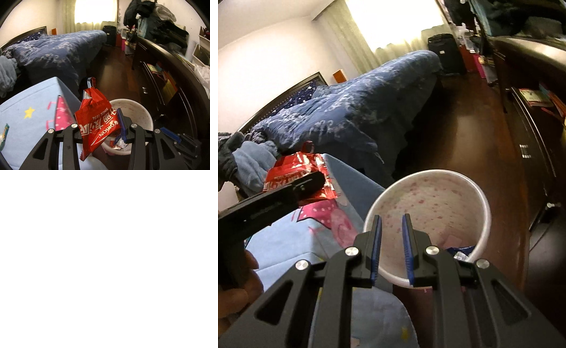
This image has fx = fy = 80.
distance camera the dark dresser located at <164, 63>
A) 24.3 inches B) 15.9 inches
B
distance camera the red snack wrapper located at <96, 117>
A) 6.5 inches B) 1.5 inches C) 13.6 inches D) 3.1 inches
D
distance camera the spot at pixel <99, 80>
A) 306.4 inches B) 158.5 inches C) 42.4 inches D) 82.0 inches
C
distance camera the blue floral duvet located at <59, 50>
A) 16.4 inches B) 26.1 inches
A
